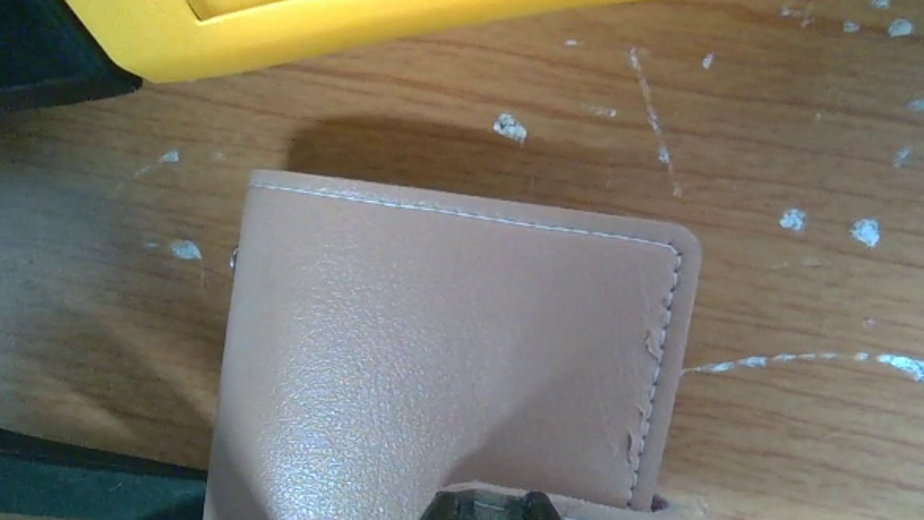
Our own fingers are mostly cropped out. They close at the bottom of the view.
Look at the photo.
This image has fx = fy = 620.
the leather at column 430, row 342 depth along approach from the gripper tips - 1.5 centimetres
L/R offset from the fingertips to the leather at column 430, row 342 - Left: 1.1 centimetres
